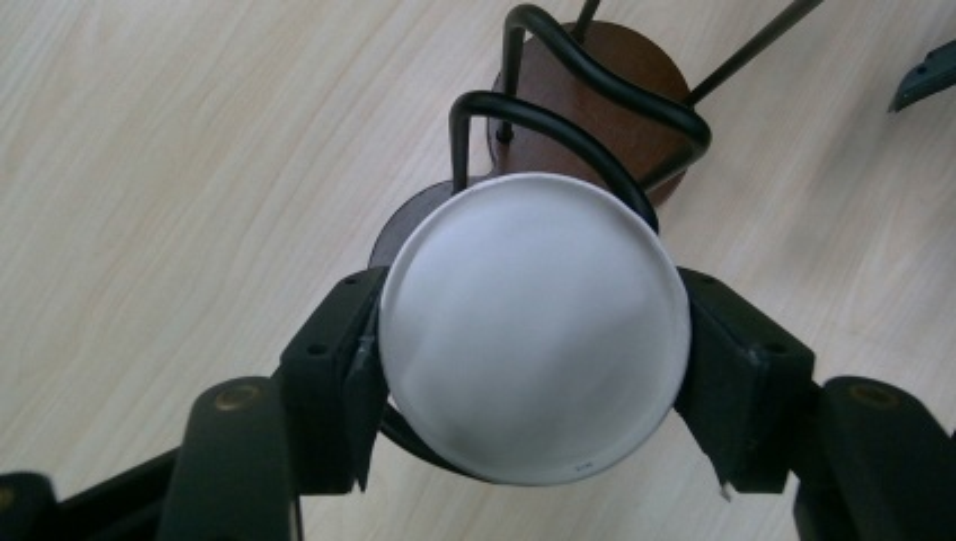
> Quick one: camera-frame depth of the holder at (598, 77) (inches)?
5.0 inches
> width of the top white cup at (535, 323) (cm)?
5.2 centimetres
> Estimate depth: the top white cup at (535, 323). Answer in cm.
8.3 centimetres
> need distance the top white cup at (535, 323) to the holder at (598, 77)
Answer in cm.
7.7 centimetres
